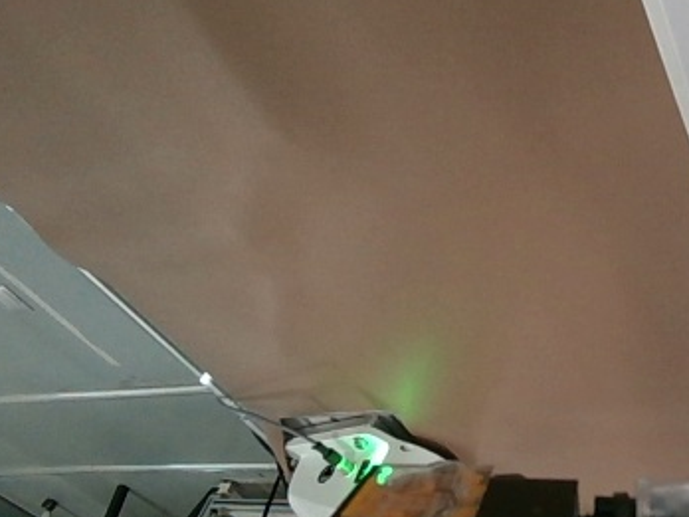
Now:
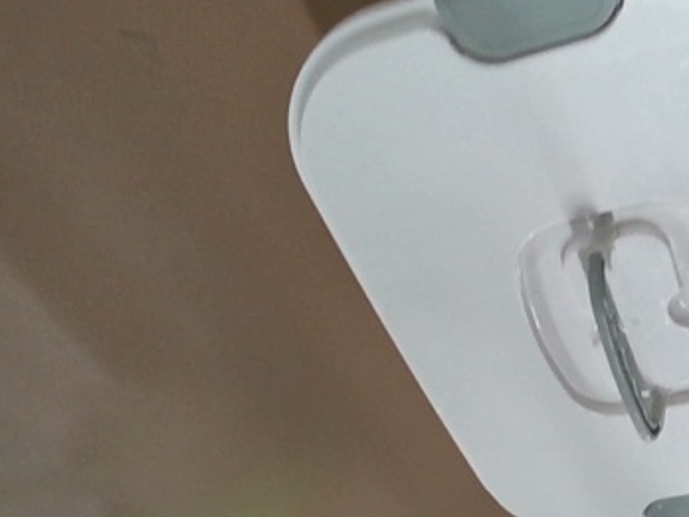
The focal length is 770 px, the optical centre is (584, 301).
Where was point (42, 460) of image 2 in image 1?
[216, 234]
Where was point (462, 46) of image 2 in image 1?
out of view
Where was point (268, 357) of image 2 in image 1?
[450, 112]
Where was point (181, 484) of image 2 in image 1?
[353, 271]
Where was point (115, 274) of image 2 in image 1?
out of view
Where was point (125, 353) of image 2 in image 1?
[293, 103]
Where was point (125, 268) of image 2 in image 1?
out of view
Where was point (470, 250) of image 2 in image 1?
out of view
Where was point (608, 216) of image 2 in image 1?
out of view
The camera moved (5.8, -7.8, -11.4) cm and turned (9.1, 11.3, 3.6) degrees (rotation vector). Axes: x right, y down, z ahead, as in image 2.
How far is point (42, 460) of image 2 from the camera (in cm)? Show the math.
Match in image 1: (216, 234)
Lens distortion: too large to triangulate
Depth by eye ≈ 67.8 cm
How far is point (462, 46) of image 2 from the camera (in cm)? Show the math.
Match in image 1: out of view, so can't triangulate
Depth by eye ≈ 27.9 cm
